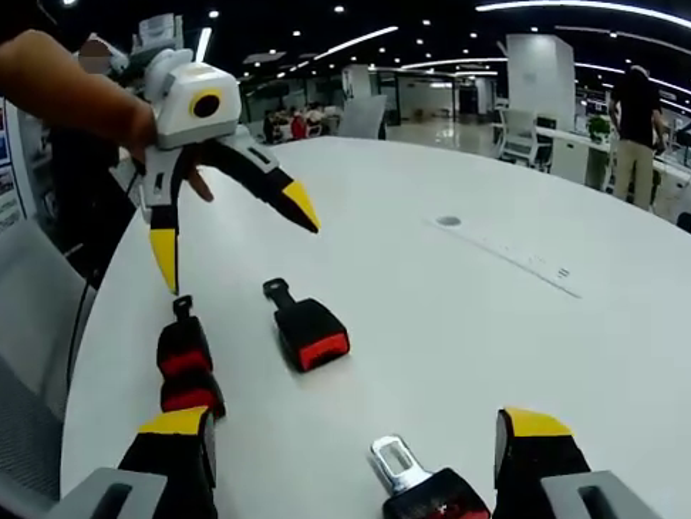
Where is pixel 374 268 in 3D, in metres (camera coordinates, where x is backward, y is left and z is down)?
(-0.387, -0.038, 0.011)

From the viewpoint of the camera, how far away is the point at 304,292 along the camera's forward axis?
1.156ft

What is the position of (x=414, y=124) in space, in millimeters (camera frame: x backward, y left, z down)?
(-5862, -1461, -2900)

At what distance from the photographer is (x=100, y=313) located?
34.7 cm

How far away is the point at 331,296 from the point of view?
13.32 inches

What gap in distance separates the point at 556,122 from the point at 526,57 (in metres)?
1.248

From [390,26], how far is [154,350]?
21.177ft

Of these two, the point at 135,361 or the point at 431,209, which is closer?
the point at 135,361

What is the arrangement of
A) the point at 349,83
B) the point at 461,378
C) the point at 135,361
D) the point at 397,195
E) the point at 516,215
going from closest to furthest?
1. the point at 461,378
2. the point at 135,361
3. the point at 516,215
4. the point at 397,195
5. the point at 349,83

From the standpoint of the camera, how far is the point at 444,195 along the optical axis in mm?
618

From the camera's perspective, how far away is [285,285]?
1.168 ft

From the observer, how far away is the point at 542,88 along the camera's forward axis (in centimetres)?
347.2

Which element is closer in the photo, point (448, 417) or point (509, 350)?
point (448, 417)

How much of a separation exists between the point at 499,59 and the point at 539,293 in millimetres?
6403

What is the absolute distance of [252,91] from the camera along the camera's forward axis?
5814mm

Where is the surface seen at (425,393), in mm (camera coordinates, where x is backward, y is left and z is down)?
(-212, -63, 103)

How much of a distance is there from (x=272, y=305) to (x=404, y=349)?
0.159 meters

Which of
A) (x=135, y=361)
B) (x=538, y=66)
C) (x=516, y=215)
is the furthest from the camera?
(x=538, y=66)

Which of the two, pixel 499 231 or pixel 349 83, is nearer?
pixel 499 231

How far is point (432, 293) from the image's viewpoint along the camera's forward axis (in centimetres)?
32.5

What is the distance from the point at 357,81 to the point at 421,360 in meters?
6.971

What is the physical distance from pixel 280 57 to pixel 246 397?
714.3cm

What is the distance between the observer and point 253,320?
31.1 centimetres
